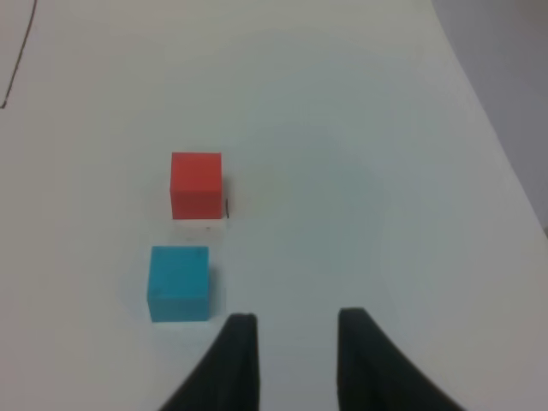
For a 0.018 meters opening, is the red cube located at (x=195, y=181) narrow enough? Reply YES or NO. NO
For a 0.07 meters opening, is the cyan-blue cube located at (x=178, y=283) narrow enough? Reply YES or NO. YES
